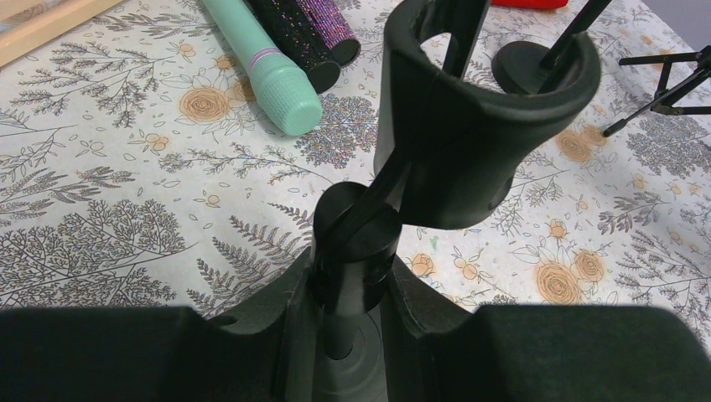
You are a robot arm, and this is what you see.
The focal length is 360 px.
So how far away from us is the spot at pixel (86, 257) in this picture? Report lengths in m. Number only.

0.223

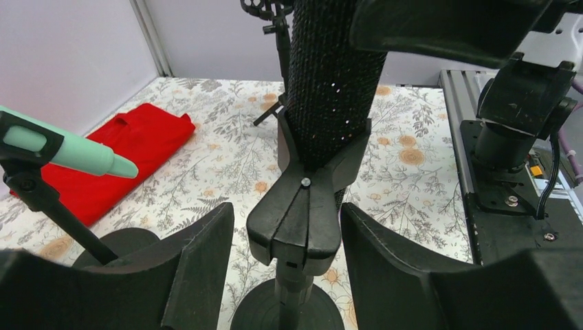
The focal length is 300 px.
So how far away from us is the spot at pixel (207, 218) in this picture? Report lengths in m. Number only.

0.117

